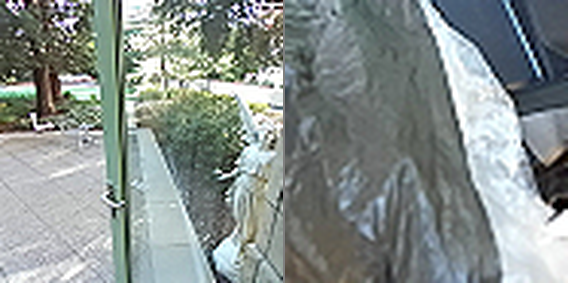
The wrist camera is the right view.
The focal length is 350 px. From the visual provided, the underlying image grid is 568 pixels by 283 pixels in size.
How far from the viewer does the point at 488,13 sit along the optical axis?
499 millimetres

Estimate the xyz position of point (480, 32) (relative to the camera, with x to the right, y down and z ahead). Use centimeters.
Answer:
(7.6, -15.2, 49.1)

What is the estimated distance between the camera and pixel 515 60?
0.495 metres

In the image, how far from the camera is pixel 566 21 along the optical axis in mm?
493

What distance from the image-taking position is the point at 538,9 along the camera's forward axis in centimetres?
48.7

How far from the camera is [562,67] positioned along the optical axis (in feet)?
1.568

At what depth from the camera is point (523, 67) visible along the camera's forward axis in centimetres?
49.5

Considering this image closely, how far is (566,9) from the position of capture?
1.626 feet

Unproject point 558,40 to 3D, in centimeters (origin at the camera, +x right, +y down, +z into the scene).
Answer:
(18.4, -14.1, 48.5)

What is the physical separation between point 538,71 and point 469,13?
128mm

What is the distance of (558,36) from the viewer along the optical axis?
1.595 ft

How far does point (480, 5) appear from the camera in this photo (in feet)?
1.637

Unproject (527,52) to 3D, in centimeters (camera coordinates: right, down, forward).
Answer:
(14.4, -12.7, 49.9)
